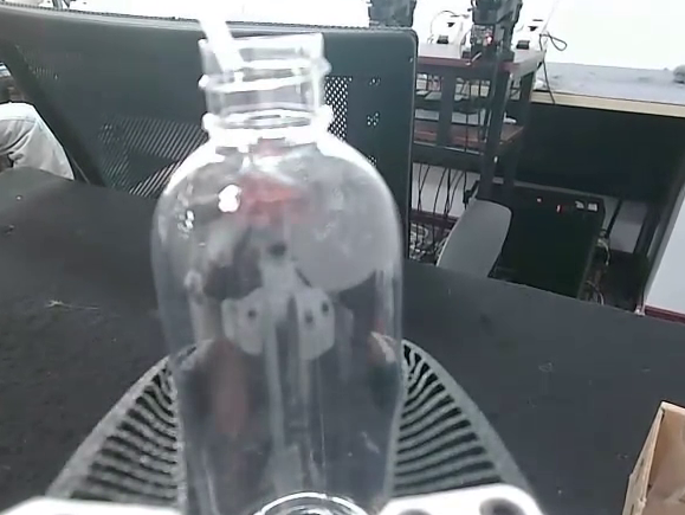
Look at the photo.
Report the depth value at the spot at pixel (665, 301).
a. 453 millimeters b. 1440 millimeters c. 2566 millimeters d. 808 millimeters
b. 1440 millimeters
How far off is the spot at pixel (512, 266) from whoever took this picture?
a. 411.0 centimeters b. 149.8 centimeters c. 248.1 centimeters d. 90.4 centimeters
b. 149.8 centimeters
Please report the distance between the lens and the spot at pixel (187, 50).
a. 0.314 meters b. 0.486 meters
b. 0.486 meters
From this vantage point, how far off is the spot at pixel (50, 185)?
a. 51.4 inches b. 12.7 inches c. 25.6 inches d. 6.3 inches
c. 25.6 inches
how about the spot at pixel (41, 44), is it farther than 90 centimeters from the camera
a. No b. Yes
a. No
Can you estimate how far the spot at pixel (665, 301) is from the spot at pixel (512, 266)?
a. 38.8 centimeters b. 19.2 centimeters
a. 38.8 centimeters
